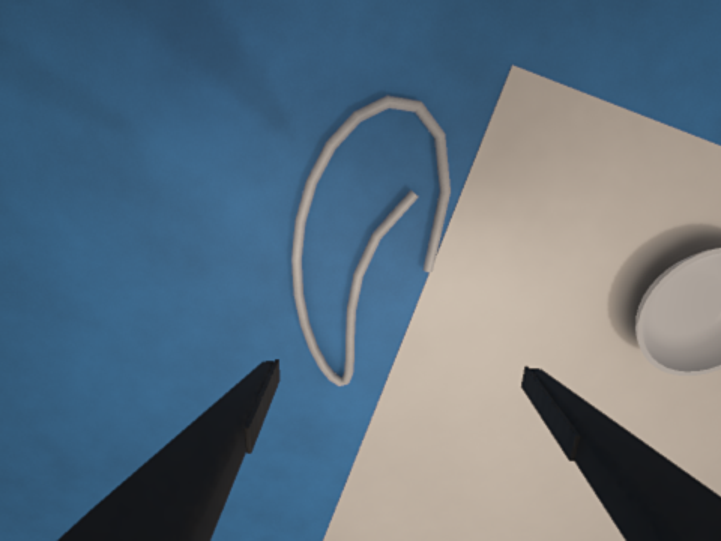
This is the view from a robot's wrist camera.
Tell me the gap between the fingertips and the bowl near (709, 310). 23.2 centimeters
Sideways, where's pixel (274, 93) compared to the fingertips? 5.4 centimeters to the left
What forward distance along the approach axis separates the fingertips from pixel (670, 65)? 11.8 centimeters
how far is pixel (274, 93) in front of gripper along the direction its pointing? 11.3 centimeters
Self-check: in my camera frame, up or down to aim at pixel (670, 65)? up
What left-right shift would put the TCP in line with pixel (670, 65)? 13.8 centimeters to the right
